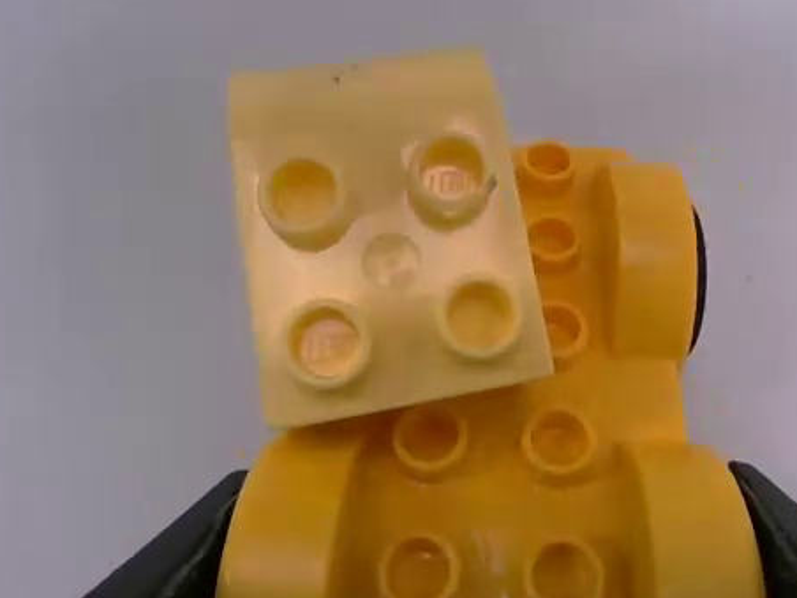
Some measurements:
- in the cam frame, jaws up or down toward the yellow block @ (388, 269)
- up
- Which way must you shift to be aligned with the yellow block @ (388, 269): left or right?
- left
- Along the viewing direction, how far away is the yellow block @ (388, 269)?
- 0.08 metres
